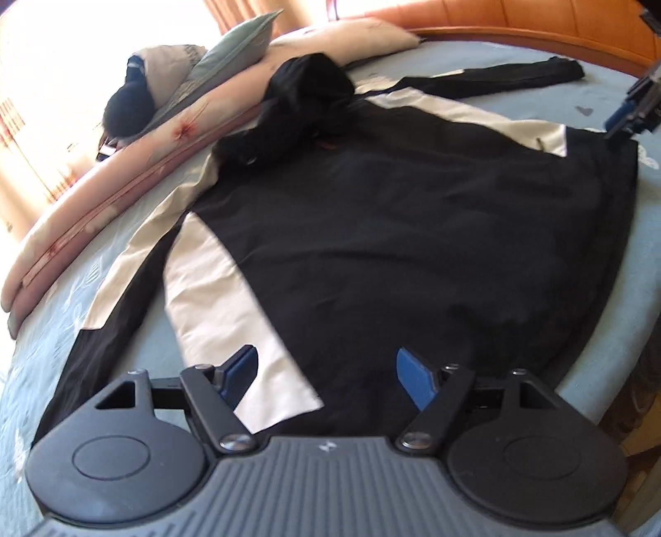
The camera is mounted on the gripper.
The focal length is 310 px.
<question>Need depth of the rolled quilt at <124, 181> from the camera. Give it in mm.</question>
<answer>753 millimetres</answer>
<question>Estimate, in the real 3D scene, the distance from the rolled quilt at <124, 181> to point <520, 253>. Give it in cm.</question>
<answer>98.6 centimetres</answer>
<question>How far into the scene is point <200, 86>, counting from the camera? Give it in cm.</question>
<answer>75.1 centimetres</answer>
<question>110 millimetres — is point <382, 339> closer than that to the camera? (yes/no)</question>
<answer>no</answer>
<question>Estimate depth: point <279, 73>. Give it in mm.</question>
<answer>445 millimetres</answer>
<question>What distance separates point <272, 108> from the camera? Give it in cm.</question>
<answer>45.4 centimetres</answer>
